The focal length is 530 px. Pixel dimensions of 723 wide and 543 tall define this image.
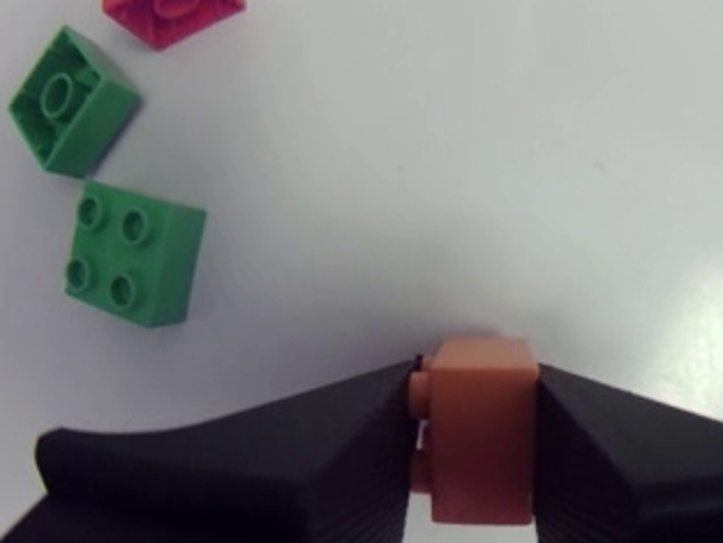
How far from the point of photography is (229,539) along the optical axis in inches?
1.72

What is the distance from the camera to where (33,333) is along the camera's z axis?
155mm

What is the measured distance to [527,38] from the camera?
123 millimetres

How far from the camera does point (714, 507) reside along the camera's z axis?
34 mm

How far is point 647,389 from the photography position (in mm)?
118

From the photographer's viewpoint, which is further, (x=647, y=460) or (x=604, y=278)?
(x=604, y=278)

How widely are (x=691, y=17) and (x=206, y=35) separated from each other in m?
0.142

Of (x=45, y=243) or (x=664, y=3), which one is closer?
(x=664, y=3)

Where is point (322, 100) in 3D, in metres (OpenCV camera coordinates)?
(-0.012, -0.045, 0.134)

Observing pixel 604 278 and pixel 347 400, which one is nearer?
pixel 347 400

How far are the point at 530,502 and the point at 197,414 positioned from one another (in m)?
0.094

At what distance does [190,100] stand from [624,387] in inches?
5.61

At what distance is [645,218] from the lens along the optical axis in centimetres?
11.8

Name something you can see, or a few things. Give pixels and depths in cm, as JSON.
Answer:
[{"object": "orange brick", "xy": [488, 467], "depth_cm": 9.0}]

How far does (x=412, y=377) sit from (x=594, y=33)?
0.101 meters

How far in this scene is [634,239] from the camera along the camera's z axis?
0.119 meters

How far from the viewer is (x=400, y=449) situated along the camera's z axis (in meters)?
0.088

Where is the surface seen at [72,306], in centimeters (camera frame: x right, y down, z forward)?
(-9.4, 1.2, 15.0)
